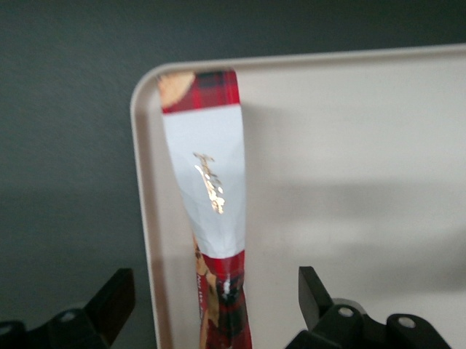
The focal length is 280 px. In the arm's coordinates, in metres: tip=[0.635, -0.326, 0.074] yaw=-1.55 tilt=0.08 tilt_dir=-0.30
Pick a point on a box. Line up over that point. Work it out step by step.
Box: at (211, 211)
Where the gripper would land: (214, 268)
Gap right in the picture: about 0.000 m
Gap up in the picture: about 0.037 m
Picture right, in the arm's axes = (cos(yaw), sin(yaw)) = (cos(-1.55), sin(-1.55)) = (0.021, -1.000)
Picture up, in the arm's axes = (-sin(yaw), cos(yaw)) = (1.000, 0.021)
Move = gap right * picture right + gap up * picture up = 0.000 * (0.021, -1.000) + 0.037 * (1.000, 0.021) = (0.037, 0.001) m
Goal = tip + move = (0.635, -0.326) + (0.037, 0.001) = (0.672, -0.325) m
Length of the move = sqrt(0.037^2 + 0.001^2) = 0.037 m
Lined up already (within 0.02 m)? 0.037 >= 0.02, so no
